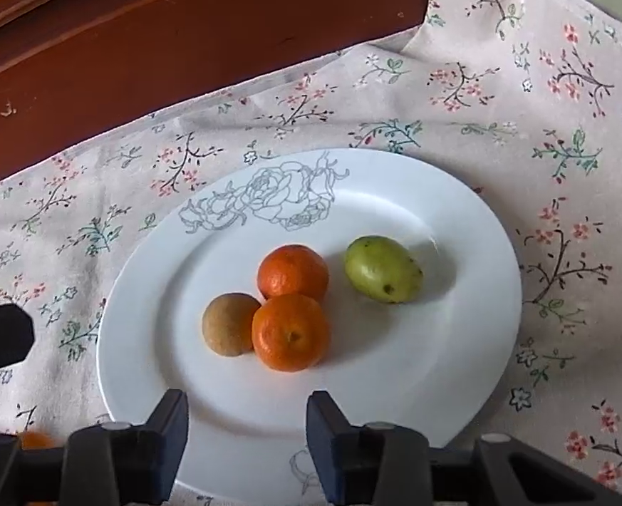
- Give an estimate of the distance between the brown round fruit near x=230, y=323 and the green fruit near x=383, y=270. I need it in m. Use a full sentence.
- The distance from the brown round fruit near x=230, y=323 to the green fruit near x=383, y=270 is 0.070 metres.
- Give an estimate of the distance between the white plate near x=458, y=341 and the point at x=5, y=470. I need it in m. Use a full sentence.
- The distance from the white plate near x=458, y=341 to the point at x=5, y=470 is 0.182 metres.
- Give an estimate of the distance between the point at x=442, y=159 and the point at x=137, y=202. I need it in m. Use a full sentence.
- The distance from the point at x=442, y=159 to the point at x=137, y=202 is 0.202 metres.
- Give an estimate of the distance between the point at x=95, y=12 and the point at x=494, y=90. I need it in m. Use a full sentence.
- The distance from the point at x=95, y=12 to the point at x=494, y=90 is 0.282 metres.
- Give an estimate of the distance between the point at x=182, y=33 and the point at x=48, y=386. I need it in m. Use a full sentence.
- The distance from the point at x=182, y=33 to the point at x=48, y=386 is 0.261 metres.
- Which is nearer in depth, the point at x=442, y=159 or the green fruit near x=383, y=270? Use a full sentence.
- The nearer to the camera, of the point at x=442, y=159 and the green fruit near x=383, y=270, is the green fruit near x=383, y=270.
